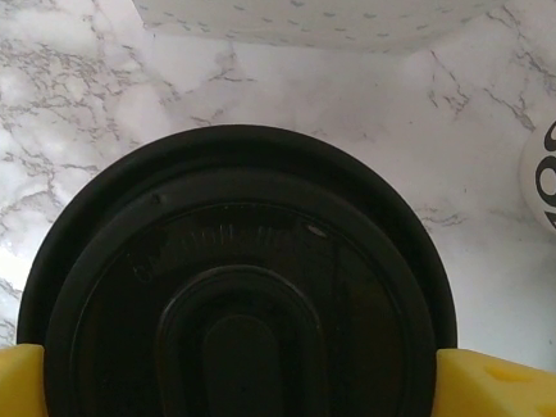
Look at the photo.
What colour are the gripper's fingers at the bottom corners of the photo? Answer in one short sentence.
The gripper's fingers are yellow.
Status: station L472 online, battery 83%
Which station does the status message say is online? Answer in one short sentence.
Station L472 is online.
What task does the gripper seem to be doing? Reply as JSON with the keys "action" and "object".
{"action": "grasping", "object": "round item with a black lid"}
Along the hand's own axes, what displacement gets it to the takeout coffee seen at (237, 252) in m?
Left 0.000 metres / up 0.021 metres / forward 0.007 metres.
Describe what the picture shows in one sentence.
A round black lid fills much of the view between two yellow gripper fingers, on a white marble-patterned surface with a white patterned object above it and a white round object with black markings at the right.
